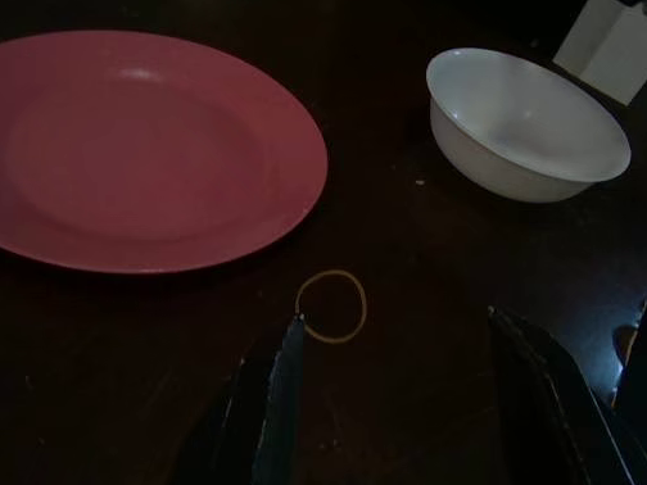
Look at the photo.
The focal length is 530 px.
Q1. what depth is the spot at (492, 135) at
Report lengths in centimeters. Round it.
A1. 41 cm

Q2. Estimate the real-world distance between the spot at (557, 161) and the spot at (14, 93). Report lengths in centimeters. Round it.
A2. 36 cm

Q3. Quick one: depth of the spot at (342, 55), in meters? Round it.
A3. 0.46 m

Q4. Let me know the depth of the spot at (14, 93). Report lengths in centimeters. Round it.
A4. 31 cm

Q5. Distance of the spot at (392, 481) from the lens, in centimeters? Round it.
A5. 21 cm

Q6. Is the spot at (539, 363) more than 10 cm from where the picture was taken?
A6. No

